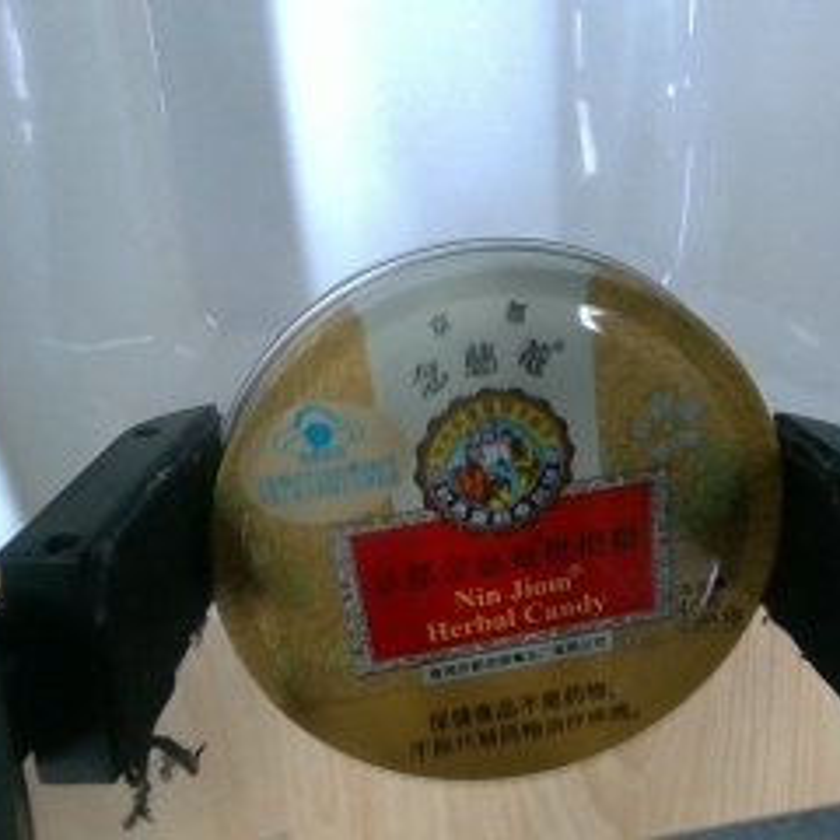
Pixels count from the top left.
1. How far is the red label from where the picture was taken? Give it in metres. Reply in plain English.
Depth: 0.087 meters.
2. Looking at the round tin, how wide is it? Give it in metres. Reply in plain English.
Around 0.066 meters, I'd say.
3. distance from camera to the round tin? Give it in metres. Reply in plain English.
The camera is 0.085 meters from the round tin.
